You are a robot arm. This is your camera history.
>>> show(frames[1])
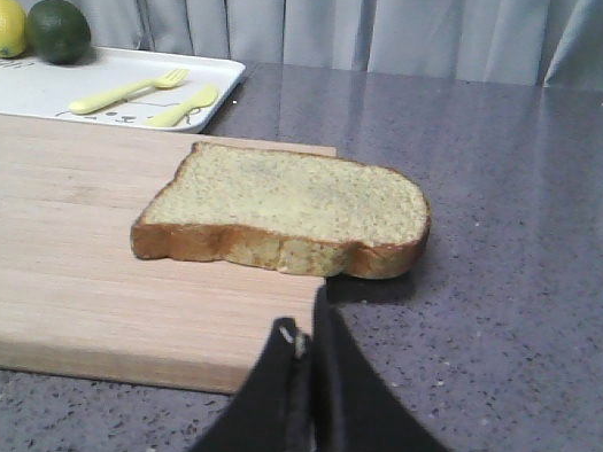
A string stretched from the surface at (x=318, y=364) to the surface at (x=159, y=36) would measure 72.7 centimeters.
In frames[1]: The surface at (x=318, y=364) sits 9.4 centimeters from the camera.
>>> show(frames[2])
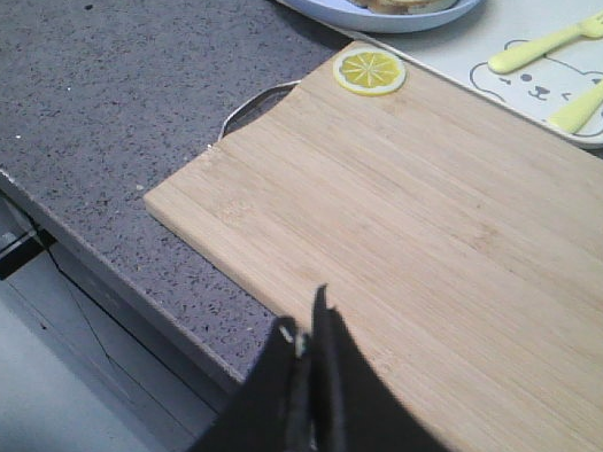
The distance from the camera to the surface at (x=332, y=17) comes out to 47.5 centimeters.
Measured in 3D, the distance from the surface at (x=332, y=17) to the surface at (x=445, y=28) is 11.5 centimeters.
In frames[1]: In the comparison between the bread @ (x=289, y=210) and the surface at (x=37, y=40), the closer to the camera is the bread @ (x=289, y=210).
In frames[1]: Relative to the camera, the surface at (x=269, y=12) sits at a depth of 71.6 centimeters.
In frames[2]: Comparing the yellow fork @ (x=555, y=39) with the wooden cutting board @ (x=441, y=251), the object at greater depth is the yellow fork.
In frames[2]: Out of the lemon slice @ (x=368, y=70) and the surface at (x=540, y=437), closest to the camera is the surface at (x=540, y=437).
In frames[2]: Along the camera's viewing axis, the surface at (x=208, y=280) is 35.0 centimeters out.
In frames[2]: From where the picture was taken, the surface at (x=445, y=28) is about 51.7 centimeters away.
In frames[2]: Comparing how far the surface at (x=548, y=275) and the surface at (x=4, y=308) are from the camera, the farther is the surface at (x=4, y=308).
